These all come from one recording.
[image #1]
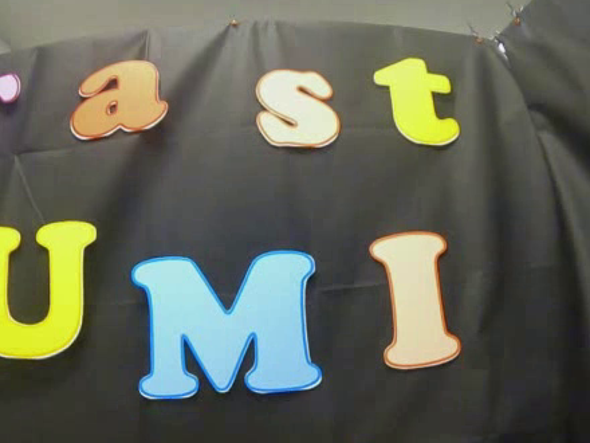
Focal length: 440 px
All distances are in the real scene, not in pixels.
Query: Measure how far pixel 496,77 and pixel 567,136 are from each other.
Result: My estimate is 11.7 inches.
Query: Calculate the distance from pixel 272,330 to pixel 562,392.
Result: I get 26.8 inches.
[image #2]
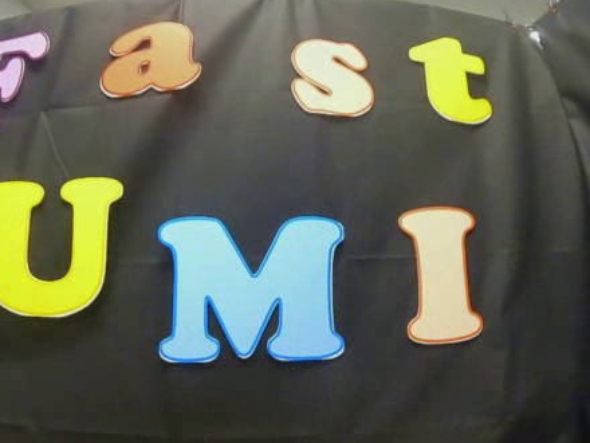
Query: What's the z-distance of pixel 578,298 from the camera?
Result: That's 32.0 inches.
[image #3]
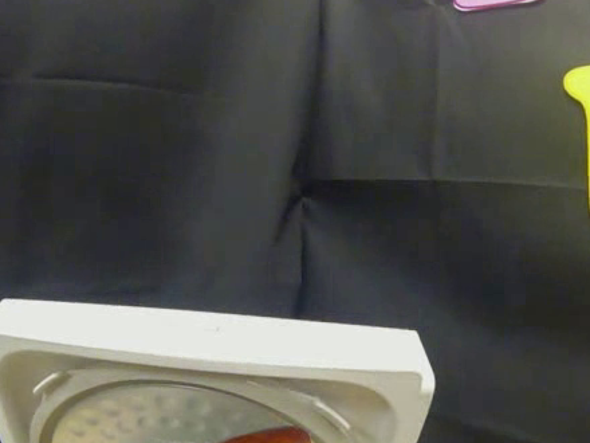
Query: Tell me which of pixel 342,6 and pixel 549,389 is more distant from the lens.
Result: The more distant is pixel 342,6.
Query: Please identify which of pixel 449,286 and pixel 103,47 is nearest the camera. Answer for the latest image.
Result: I'd say pixel 449,286.
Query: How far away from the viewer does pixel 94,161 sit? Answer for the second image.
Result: Close to 31.6 inches.
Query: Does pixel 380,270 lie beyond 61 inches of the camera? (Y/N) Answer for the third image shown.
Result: N
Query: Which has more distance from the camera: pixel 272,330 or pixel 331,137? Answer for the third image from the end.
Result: Pixel 331,137.
